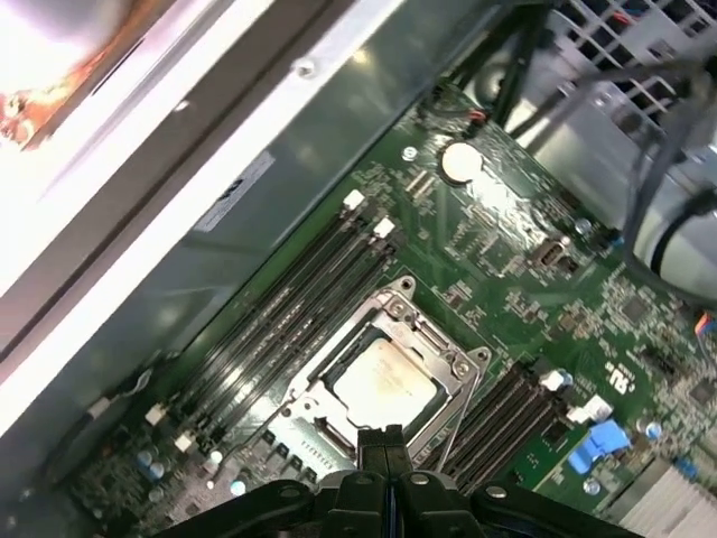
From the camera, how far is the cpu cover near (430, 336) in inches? about 9.1 inches
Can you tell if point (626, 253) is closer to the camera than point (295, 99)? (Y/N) N
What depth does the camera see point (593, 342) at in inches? about 9.3 inches
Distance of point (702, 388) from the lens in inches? about 9.3 inches
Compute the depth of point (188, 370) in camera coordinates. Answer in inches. about 9.3 inches
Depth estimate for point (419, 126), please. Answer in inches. about 9.3 inches
